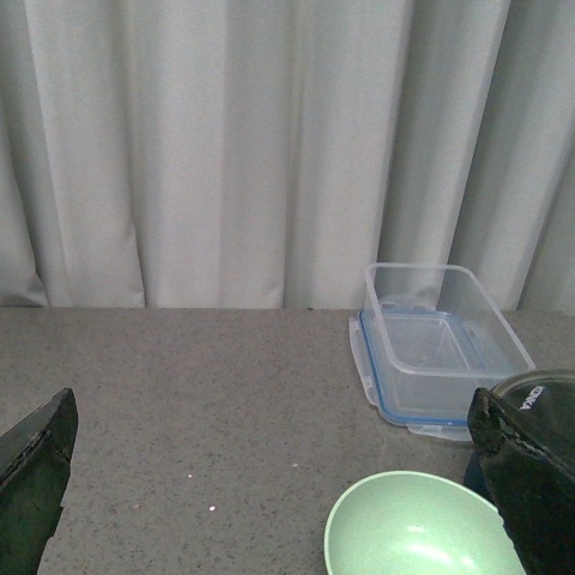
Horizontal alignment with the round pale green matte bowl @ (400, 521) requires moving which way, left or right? Right
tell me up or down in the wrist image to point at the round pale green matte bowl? Down
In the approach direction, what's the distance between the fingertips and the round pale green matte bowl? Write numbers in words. Fifteen centimetres
